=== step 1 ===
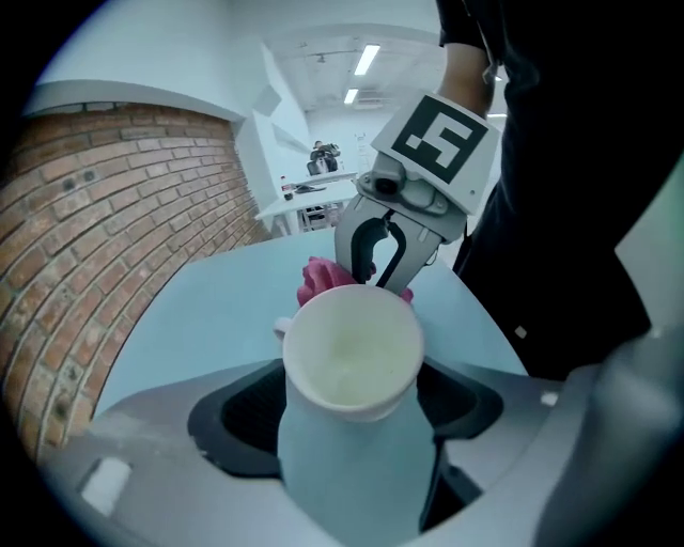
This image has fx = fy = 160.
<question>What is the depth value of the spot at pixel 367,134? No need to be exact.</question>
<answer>3431 millimetres</answer>
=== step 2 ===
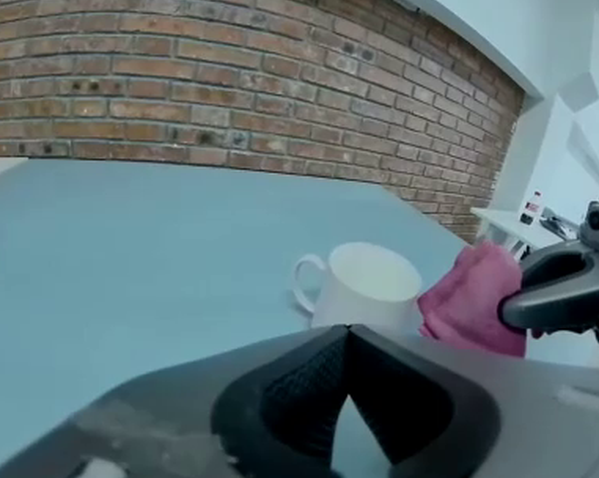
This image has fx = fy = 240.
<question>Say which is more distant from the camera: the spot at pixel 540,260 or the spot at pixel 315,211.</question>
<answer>the spot at pixel 315,211</answer>
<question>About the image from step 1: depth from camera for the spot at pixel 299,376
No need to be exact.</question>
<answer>87 millimetres</answer>
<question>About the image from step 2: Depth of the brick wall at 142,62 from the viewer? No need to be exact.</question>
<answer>470 millimetres</answer>
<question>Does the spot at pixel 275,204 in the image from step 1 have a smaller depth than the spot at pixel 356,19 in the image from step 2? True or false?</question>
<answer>false</answer>
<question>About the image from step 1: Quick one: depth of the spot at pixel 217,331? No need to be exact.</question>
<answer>216 millimetres</answer>
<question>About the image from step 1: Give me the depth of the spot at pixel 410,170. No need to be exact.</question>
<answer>92 millimetres</answer>
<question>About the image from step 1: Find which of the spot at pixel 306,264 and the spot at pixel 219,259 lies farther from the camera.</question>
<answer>the spot at pixel 219,259</answer>
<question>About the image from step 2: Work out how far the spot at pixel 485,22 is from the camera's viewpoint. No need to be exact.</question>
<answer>458 millimetres</answer>
